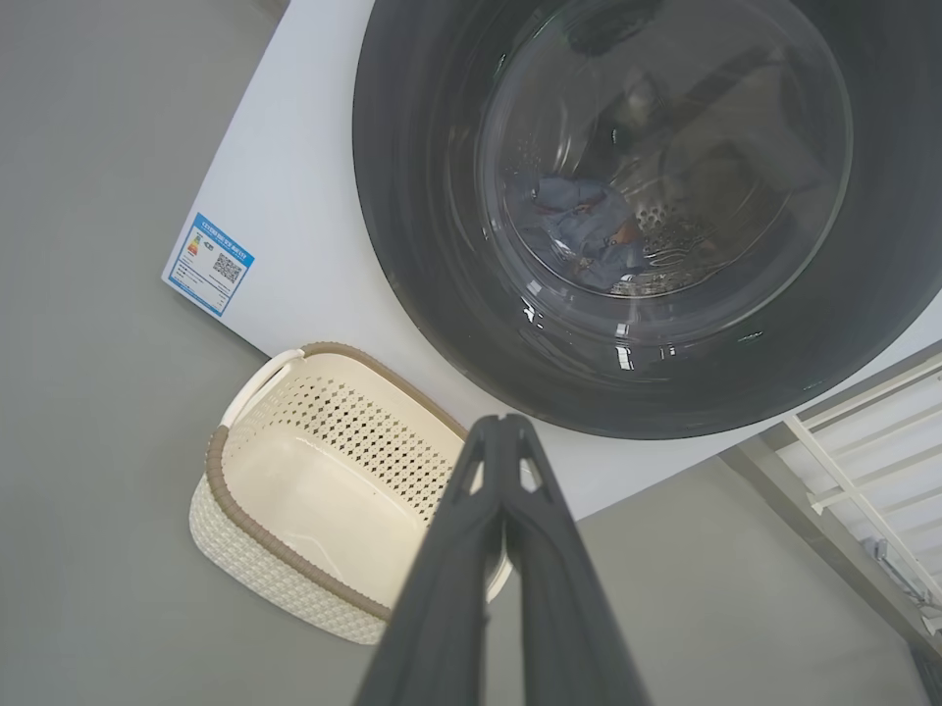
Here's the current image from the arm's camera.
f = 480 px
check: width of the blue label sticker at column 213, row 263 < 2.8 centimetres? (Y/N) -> N
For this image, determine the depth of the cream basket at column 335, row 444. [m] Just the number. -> 0.539
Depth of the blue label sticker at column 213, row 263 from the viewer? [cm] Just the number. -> 48.3
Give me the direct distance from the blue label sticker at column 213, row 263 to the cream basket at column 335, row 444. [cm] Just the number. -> 23.2
